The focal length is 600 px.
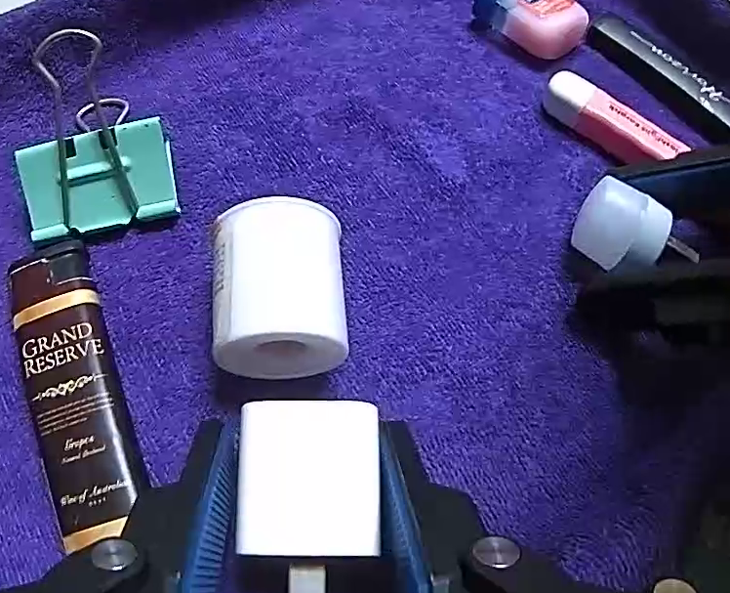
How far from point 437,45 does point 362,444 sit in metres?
0.150

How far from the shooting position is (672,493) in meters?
0.131

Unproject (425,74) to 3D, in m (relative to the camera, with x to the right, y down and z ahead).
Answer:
(0.021, -0.073, 0.191)

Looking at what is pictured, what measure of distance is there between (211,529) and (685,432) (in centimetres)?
11.9

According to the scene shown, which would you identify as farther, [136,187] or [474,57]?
[474,57]

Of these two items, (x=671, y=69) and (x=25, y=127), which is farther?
(x=671, y=69)

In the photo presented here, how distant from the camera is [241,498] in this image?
0.099 metres

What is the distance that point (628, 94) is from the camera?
0.652 feet

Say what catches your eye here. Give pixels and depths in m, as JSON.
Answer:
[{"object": "white cylinder", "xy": [278, 287], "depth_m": 0.118}, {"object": "brown tube", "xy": [72, 392], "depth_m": 0.120}, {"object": "purple towel", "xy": [360, 98], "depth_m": 0.182}, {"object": "green binder clip", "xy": [97, 180], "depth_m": 0.145}, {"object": "white charger", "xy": [308, 487], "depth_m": 0.100}]

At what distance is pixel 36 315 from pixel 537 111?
162 mm

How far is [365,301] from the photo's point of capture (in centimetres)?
14.9

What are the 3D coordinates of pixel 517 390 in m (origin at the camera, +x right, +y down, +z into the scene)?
(0.037, 0.022, 0.141)

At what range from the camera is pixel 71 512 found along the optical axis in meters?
0.108

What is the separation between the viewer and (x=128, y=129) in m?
0.143

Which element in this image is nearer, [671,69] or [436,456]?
[436,456]

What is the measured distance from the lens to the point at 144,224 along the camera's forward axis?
0.153 m

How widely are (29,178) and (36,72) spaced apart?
47mm

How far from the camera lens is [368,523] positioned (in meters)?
0.099
